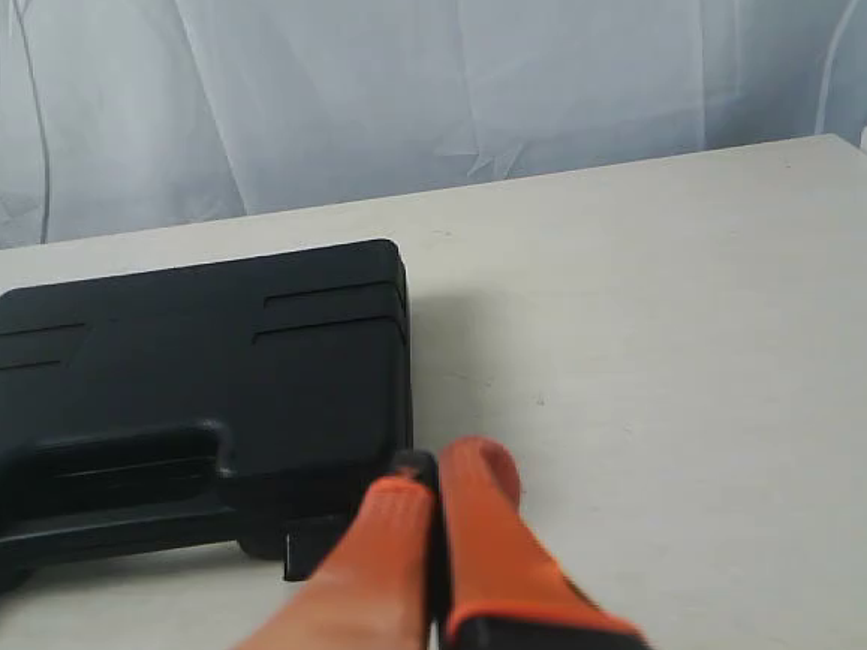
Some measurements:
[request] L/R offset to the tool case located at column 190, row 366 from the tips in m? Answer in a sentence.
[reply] Centering the tool tip on the tool case located at column 190, row 366 calls for a sideways translation of 0.130 m to the left.
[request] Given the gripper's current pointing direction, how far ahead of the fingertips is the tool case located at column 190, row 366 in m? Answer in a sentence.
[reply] The along-axis distance from the fingertips to the tool case located at column 190, row 366 works out to 0.258 m.
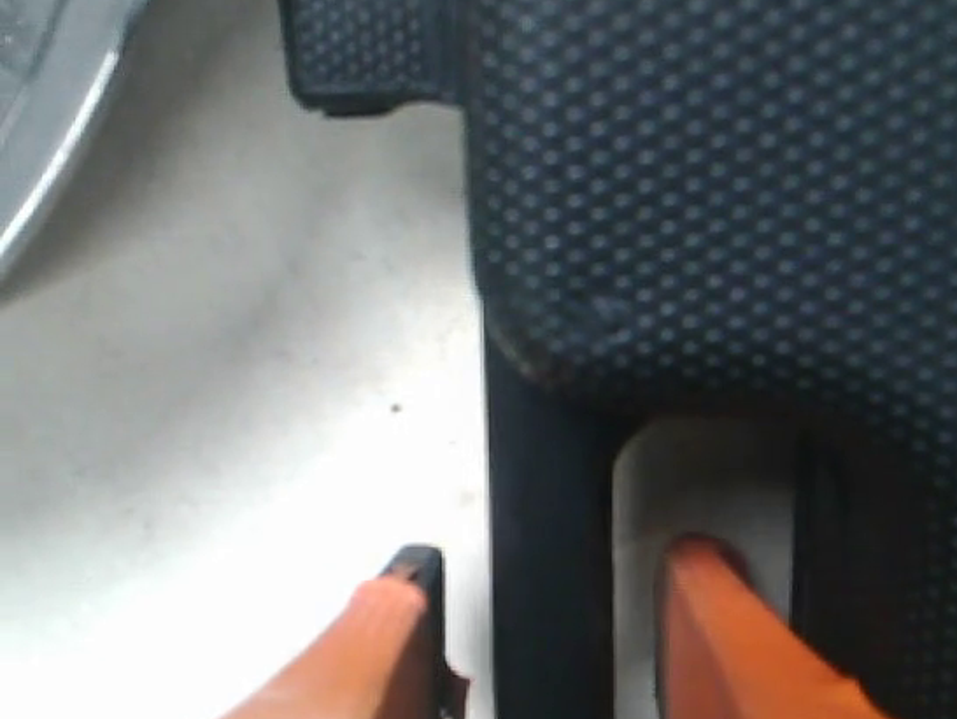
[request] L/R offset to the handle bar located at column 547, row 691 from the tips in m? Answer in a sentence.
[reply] Centering the tool tip on the handle bar located at column 547, row 691 calls for a sideways translation of 0.001 m to the left.
